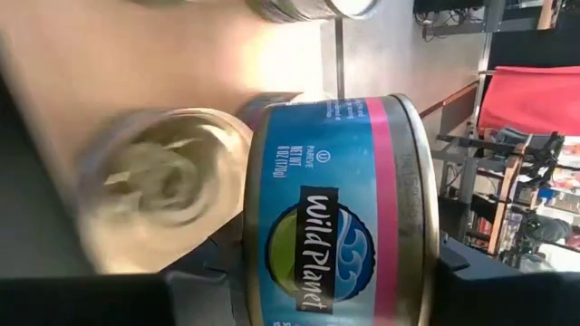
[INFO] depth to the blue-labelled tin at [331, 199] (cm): 7
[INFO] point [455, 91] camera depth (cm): 341
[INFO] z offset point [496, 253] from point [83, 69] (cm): 277
